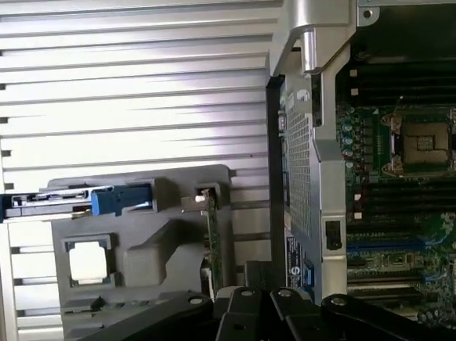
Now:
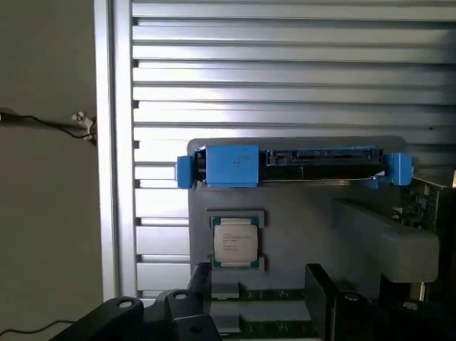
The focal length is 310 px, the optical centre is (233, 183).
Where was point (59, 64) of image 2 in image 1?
hidden
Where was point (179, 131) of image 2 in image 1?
[41, 173]
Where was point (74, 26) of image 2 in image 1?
hidden
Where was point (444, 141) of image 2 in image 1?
[261, 166]
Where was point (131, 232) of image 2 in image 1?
[8, 261]
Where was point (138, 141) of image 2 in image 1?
[11, 184]
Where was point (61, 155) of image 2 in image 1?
hidden
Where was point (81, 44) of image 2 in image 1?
hidden
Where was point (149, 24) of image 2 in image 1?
[11, 88]
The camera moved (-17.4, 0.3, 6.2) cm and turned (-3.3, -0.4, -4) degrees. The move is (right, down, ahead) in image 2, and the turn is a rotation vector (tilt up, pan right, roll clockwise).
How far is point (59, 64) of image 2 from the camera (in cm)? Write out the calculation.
In image 1: hidden, so can't triangulate
Depth ≈ 112.3 cm
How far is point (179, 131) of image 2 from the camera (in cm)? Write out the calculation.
In image 1: (41, 173)
Lens distortion: small
Without the rotation = (41, 173) rotated by (3.3, 0.4, 4) degrees = (45, 142)
Shift in x = 45 - 179 = -134 px
Pixels from centre = 45 - 233 = -188 px
Depth = (focal length · move right - pixels from centre · move ahead) / shift = (310 · (-17.4) - (-188) · 6.2) / (-134) = (-5394 - (-1165.6)) / (-134) = -4228.4 / (-134) = 31.6 cm
